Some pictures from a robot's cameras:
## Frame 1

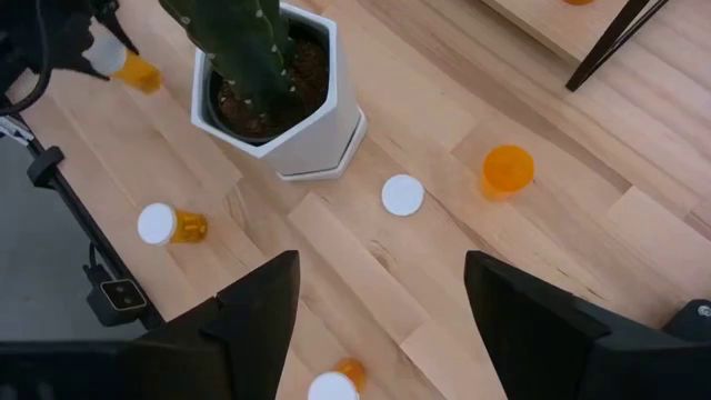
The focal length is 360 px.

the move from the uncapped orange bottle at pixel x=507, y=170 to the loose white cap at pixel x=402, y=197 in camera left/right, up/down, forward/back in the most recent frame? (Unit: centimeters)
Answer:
left: 8.1 cm; down: 2.2 cm; forward: 8.1 cm
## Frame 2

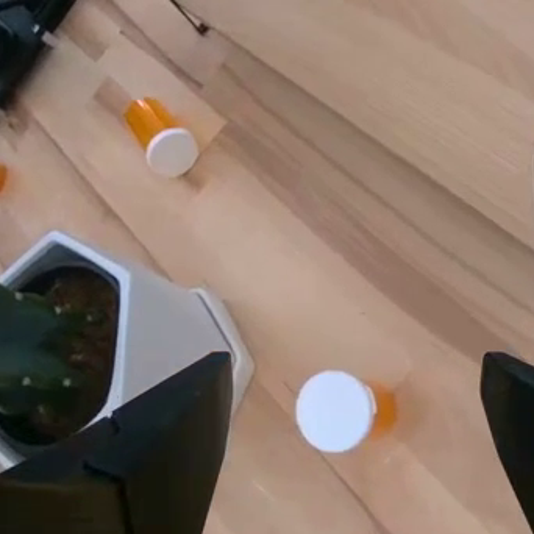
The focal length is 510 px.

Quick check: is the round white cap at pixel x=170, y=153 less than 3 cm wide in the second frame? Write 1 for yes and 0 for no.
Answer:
0
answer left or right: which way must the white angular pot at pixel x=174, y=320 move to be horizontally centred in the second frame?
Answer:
right
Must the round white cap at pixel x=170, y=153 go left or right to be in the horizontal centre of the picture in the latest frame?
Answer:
right
